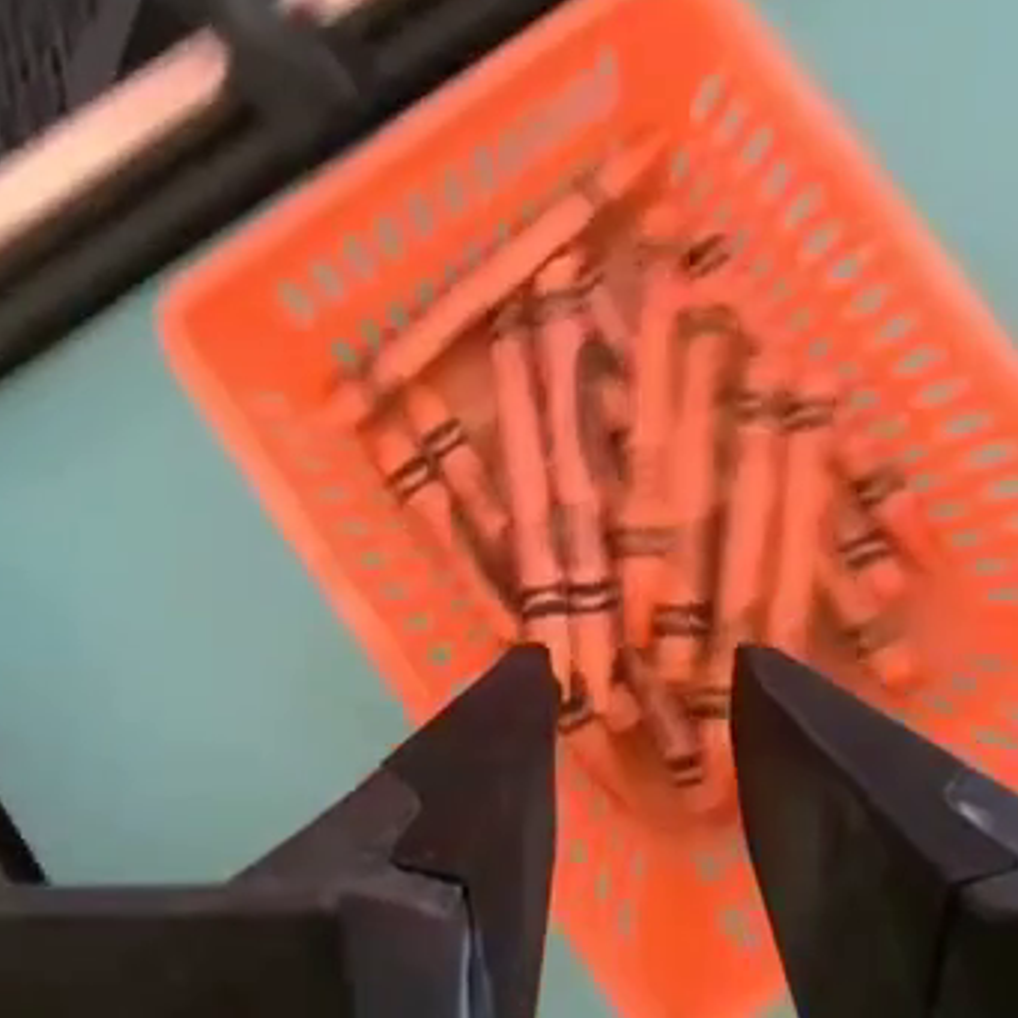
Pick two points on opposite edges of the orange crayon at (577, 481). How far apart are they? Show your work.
Physical size ≈ 9.6 cm
Edge pixels: (548, 263), (610, 727)
Size in the image = √((610 − 548)² + (727 − 263)²) = 468 px
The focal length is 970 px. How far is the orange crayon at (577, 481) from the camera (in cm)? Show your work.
Distance from the camera = focal length × physical size / size in the image = 970 × 9.6 / 468 = 19.9 cm
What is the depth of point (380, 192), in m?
0.171
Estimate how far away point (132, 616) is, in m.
0.208
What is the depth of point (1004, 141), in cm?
20.9
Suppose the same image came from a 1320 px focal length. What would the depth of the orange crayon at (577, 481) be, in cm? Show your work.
Distance from the camera = focal length × physical size / size in the image = 1320 × 9.6 / 468 = 27.1 cm
